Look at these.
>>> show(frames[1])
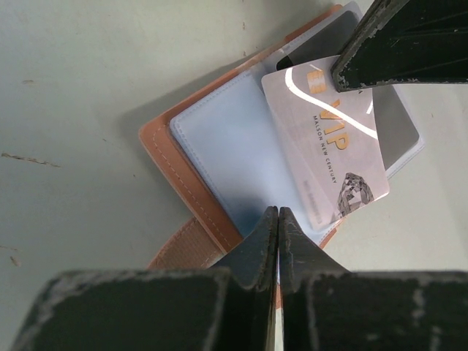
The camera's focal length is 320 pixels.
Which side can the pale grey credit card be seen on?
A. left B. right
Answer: B
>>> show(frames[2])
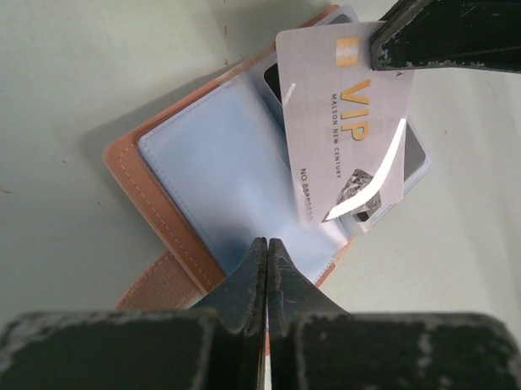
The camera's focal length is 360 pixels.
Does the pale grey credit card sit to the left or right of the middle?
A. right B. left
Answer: A
